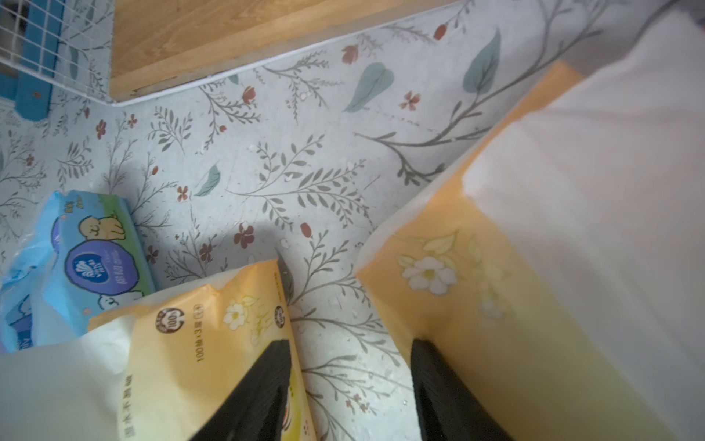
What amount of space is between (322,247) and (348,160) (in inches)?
2.05

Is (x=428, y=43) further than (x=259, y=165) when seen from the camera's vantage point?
No

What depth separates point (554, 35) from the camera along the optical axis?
0.12 metres

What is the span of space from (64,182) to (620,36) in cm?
44.1

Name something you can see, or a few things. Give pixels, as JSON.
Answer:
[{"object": "cream-yellow pack", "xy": [495, 289]}]

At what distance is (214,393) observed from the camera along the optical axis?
0.11m

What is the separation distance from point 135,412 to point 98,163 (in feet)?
0.77

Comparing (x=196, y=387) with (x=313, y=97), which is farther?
(x=313, y=97)

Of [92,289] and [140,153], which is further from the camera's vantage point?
[140,153]

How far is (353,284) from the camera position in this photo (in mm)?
143

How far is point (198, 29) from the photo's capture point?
0.604 feet

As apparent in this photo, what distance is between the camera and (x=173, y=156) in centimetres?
20.1

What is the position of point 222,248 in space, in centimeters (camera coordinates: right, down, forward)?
(-9.2, 2.1, 17.7)

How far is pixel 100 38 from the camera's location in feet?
0.83

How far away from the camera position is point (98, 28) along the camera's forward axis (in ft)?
0.84

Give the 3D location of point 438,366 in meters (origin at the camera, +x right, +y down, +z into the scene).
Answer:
(0.029, 0.045, 0.079)

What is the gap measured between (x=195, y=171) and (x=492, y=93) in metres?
0.21

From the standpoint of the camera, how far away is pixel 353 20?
147 millimetres
